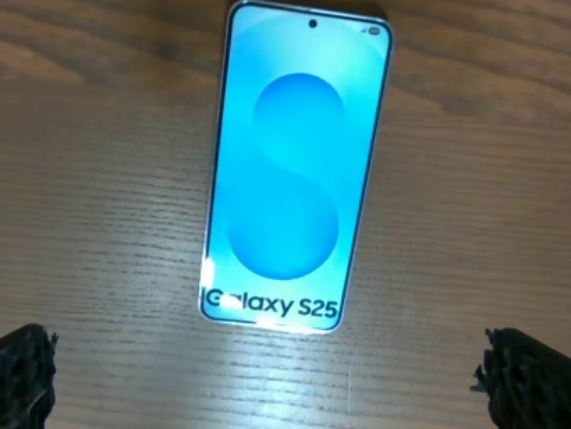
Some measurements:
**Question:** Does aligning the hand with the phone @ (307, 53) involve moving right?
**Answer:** Yes.

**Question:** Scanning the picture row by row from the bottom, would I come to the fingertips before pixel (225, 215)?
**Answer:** Yes.

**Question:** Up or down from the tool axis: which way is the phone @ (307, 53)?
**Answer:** up

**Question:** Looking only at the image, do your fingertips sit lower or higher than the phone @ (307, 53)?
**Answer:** Lower.

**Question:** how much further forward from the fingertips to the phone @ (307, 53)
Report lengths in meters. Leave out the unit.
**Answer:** 0.124

